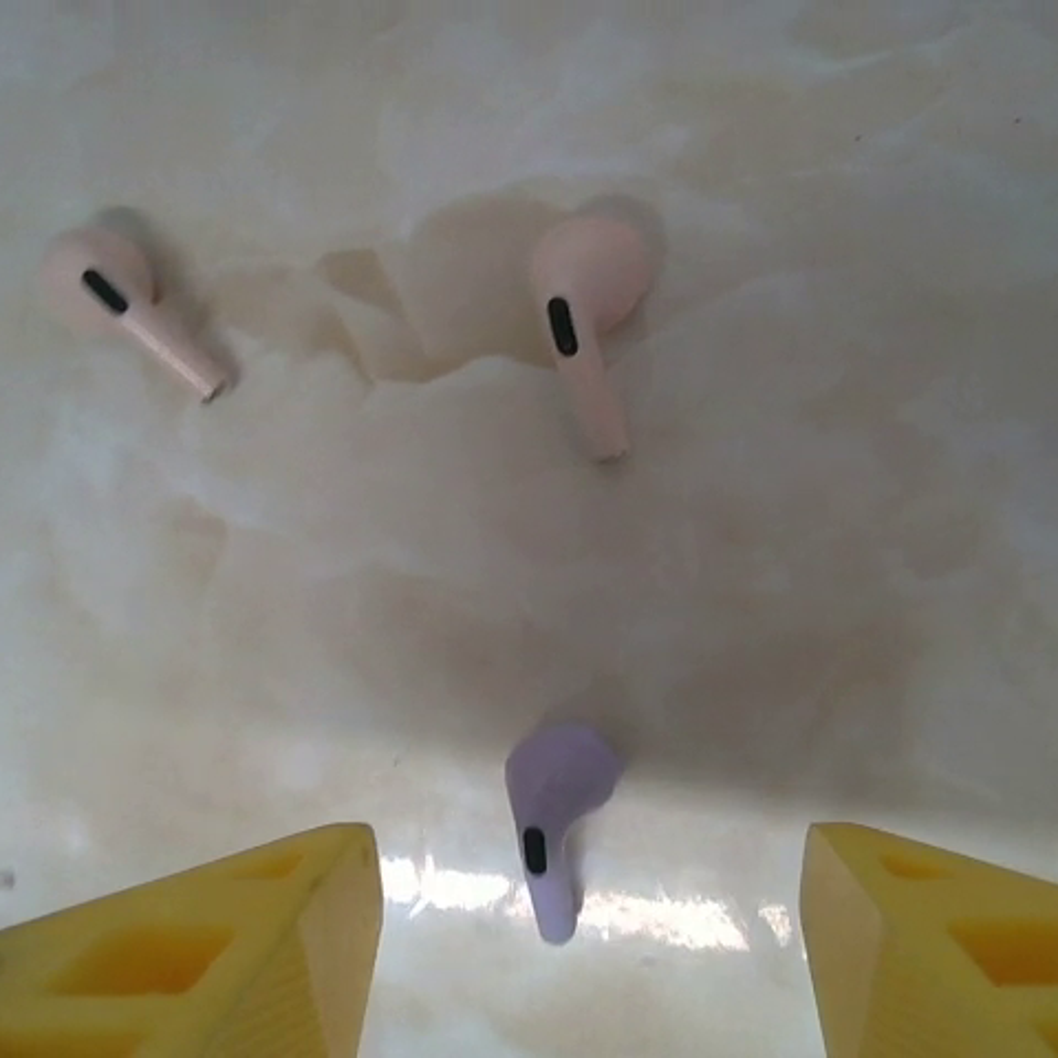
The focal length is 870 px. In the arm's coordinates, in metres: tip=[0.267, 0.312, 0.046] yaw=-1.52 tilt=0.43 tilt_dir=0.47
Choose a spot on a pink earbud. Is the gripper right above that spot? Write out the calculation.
Pink earbud: at (98, 285)
Spot straight below the gripper: (636, 759)
Offset right in the picture ≈ -0.077 m
Offset up in the picture ≈ 0.070 m
Picture right, in the arm's axes = (cos(yaw), sin(yaw)) = (cos(-1.52), sin(-1.52)) = (0.051, -0.999)
Picture up, in the arm's axes = (-sin(yaw), cos(yaw)) = (0.999, 0.051)
Move = offset right × picture right + offset up × picture up = -0.077 × (0.051, -0.999) + 0.070 × (0.999, 0.051) = (0.066, 0.080) m
Target = tip + move = (0.267, 0.312) + (0.066, 0.080) = (0.333, 0.392) m
Length of the move = √(0.066² + 0.080²) = 0.104 m
Lined up (within 0.02 m)? 0.104 ≥ 0.02, so no
